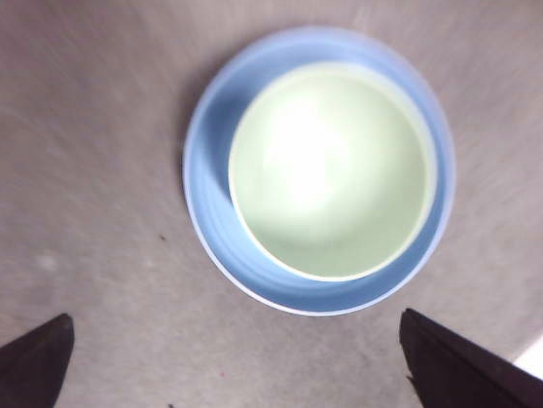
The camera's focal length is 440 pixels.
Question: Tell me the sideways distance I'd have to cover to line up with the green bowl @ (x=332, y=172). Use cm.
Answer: 7.1 cm right

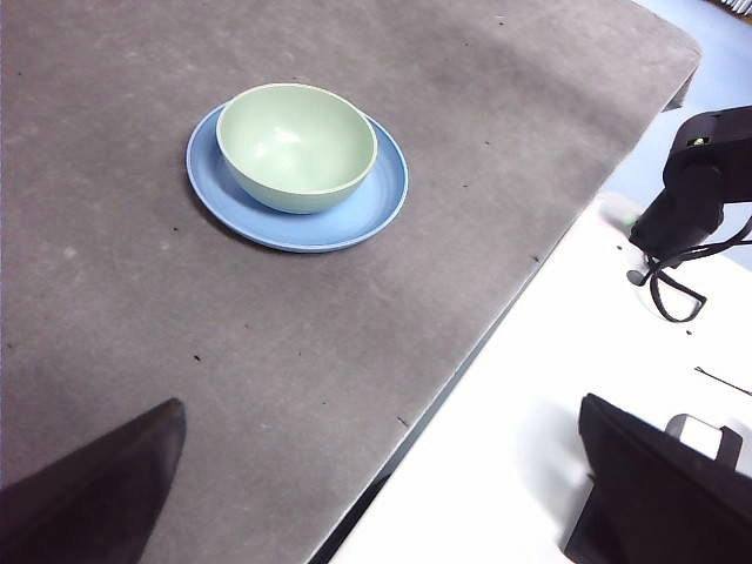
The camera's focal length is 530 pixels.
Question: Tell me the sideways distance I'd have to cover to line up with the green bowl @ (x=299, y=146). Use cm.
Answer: 8.4 cm left

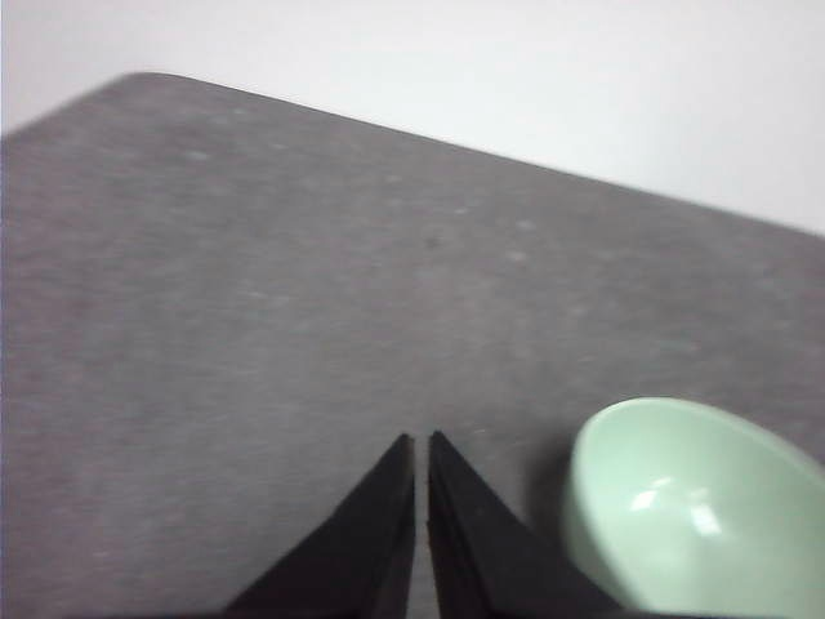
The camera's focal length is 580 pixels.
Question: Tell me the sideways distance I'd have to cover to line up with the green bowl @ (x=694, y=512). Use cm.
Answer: 13.3 cm right

